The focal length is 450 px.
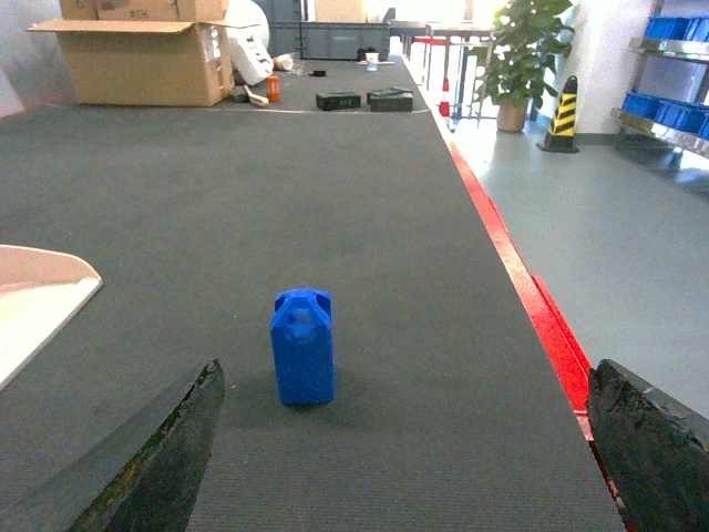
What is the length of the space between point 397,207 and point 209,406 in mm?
679

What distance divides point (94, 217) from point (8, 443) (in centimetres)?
45.2

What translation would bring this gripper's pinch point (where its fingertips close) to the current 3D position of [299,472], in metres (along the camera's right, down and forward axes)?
(-0.054, 0.118, 0.210)

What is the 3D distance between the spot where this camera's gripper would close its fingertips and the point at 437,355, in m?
0.328

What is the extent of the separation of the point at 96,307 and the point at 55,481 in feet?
1.593

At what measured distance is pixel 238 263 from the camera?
0.572 meters

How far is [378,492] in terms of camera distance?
0.982ft

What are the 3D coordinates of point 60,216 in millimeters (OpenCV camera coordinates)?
(-481, -92, 696)

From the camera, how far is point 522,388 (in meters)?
0.382

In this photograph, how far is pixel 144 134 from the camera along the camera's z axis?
3.754 feet

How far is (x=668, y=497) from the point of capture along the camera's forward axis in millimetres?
76

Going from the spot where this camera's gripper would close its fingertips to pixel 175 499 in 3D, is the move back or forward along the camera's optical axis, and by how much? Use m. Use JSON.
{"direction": "back", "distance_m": 0.021}

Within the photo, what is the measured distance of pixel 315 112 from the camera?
1.402 m

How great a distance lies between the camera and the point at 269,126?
4.039 ft

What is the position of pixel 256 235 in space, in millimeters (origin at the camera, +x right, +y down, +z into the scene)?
(-155, -56, 645)

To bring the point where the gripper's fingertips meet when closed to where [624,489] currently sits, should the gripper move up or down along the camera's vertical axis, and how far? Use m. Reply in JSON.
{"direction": "down", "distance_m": 0.019}

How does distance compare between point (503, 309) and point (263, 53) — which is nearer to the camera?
point (503, 309)

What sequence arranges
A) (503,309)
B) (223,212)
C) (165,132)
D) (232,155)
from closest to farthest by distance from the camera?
(503,309) → (223,212) → (232,155) → (165,132)

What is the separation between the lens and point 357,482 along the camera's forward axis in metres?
0.305

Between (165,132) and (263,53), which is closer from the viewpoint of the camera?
(165,132)

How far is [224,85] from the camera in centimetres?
158.9

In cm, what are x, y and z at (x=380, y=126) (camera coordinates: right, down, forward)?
(4.9, -40.7, 122.0)

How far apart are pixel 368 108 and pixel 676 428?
1.499 metres

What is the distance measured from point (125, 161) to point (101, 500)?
3.427ft

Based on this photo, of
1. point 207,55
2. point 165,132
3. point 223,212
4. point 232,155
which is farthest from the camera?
point 207,55

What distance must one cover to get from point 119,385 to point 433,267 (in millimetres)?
373

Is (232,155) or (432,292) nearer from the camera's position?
(432,292)
